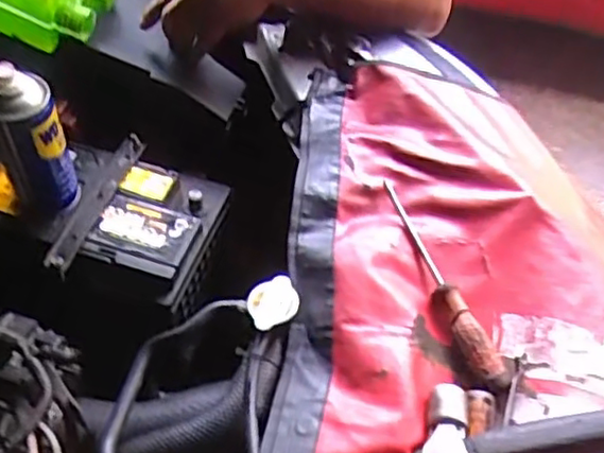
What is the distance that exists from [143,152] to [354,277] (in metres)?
0.311

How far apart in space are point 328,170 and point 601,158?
6.178 ft

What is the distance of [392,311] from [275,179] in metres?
0.221

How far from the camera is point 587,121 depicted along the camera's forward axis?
96.32 inches

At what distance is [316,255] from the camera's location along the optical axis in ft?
2.118

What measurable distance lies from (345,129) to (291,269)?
177 mm

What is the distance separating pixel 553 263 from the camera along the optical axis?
2.128ft

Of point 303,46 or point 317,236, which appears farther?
point 303,46

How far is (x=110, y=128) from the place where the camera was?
2.626 feet

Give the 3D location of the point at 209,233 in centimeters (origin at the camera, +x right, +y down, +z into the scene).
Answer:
(-10.0, 0.9, 76.0)

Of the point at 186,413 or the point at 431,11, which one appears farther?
the point at 431,11

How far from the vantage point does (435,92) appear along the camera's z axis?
0.760 metres

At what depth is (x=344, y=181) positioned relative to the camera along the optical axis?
680 mm

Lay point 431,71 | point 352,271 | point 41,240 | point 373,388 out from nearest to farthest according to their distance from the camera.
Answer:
point 373,388, point 352,271, point 41,240, point 431,71

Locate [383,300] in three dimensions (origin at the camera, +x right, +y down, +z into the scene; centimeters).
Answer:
(7.3, 6.7, 61.1)

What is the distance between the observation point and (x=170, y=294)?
2.322 ft

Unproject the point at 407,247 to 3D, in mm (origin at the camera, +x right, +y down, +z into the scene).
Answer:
(101, 21, 655)

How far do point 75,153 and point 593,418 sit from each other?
590 millimetres

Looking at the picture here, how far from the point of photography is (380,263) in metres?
0.631

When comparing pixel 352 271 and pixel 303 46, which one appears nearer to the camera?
pixel 352 271

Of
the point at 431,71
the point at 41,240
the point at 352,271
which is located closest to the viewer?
the point at 352,271

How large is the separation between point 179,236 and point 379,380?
27.0cm

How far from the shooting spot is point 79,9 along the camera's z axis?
0.764 metres
